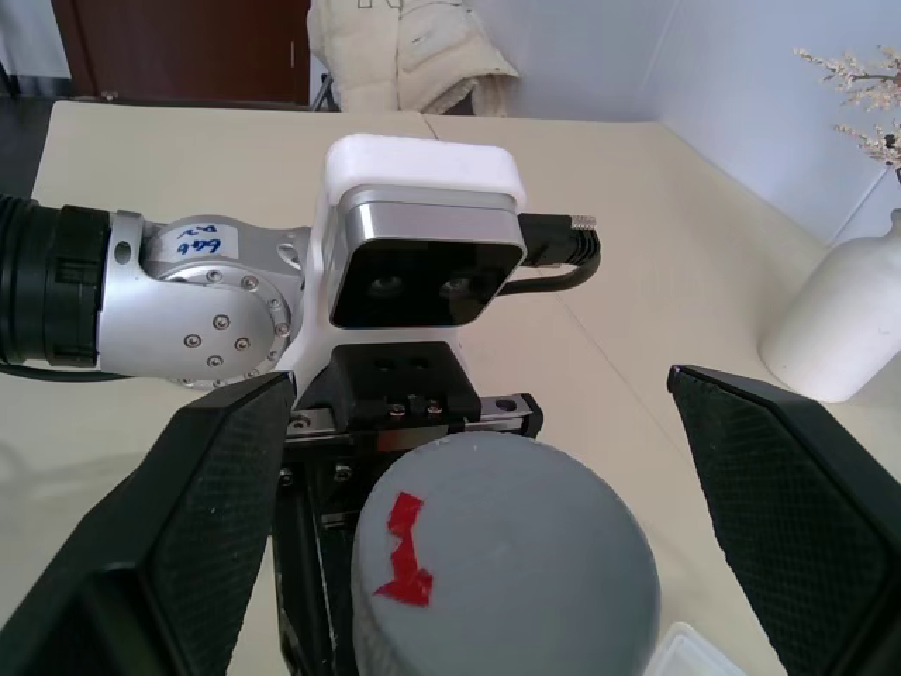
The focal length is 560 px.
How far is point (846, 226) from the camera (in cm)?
62.1
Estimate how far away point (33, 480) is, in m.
0.28
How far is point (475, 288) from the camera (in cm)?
13.3
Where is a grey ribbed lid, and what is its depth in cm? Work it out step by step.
Position in the image: (506, 565)
Endpoints: (352, 554), (652, 554)
Size in pixels = 652 − 352 = 300 px
Physical size ≈ 4.4 cm
Distance from the camera = focal length × physical size / size in pixels = 560 × 4.4 / 300 = 8.2 cm
